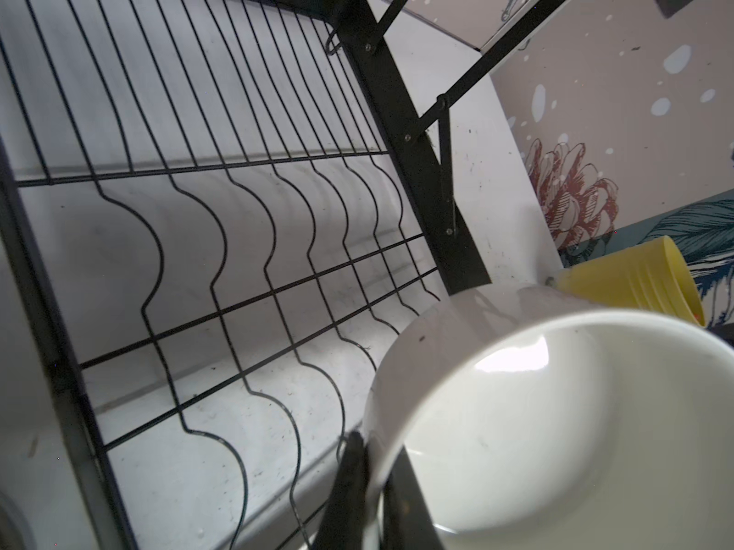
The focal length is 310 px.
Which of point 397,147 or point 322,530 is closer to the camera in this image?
point 322,530

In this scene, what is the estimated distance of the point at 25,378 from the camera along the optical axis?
0.492ft

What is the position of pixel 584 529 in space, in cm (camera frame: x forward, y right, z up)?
(11.8, 8.3, -9.1)

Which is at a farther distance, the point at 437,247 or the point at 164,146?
the point at 437,247

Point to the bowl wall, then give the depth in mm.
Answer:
[577,429], 122 mm

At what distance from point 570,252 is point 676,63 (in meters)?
0.311

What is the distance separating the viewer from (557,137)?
60.1 centimetres

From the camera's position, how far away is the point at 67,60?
18.0cm

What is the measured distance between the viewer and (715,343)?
0.073 metres

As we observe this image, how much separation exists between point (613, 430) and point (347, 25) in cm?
37.3

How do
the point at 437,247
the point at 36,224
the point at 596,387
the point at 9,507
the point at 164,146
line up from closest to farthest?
the point at 596,387, the point at 9,507, the point at 36,224, the point at 164,146, the point at 437,247

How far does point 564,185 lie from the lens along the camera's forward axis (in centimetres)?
60.5

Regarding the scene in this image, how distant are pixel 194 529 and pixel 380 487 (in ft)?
0.520

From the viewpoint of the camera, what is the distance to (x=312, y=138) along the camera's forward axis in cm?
27.3

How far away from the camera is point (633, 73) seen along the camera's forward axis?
0.498 metres

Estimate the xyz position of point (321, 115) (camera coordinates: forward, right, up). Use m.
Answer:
(0.285, -0.042, 0.138)

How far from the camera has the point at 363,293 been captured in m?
0.262

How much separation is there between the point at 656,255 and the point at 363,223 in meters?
0.375
